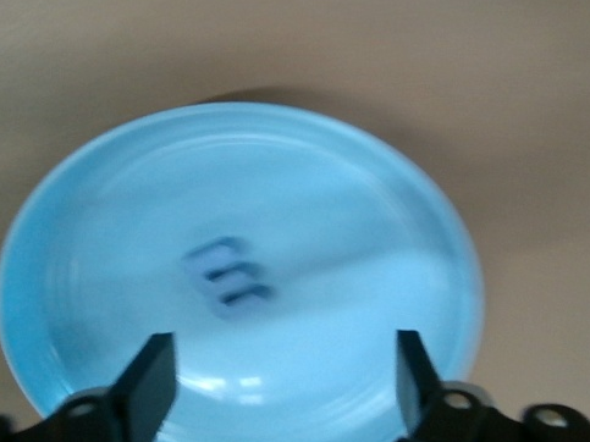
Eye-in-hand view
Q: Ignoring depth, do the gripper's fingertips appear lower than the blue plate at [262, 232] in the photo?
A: Yes.
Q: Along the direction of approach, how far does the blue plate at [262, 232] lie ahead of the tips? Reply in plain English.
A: Around 0.046 metres forward.
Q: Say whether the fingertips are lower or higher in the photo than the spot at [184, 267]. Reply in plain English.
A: In the photo, the fingertips appear lower than the spot at [184, 267].
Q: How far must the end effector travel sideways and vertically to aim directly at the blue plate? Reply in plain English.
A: 0.014 metres left and 0.031 metres up in the tool frame.
